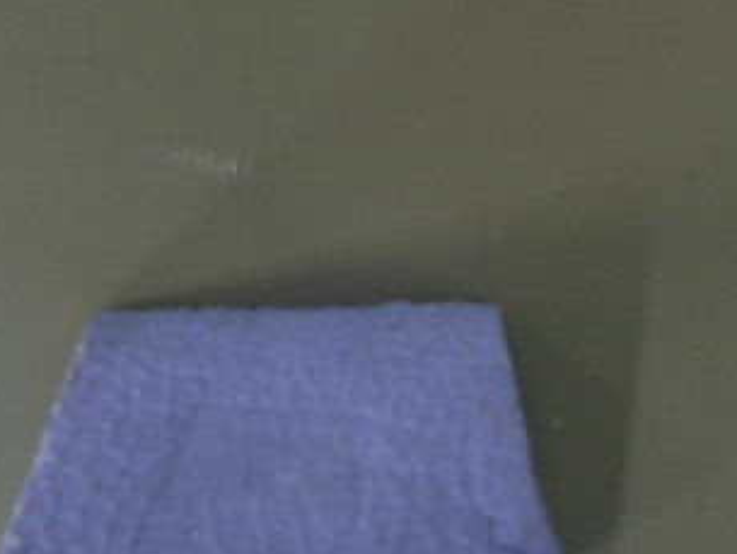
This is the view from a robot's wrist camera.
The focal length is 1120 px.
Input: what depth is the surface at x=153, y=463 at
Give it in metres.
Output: 0.127 m
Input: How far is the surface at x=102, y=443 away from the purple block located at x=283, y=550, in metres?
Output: 0.029 m
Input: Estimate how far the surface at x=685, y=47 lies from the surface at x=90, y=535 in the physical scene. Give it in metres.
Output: 0.093 m
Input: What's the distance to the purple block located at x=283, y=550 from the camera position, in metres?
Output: 0.115 m
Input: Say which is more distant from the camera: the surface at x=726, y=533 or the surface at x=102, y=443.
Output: the surface at x=726, y=533
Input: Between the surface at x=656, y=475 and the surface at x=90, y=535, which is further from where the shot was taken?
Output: the surface at x=656, y=475
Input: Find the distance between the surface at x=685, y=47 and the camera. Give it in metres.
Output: 0.144 m
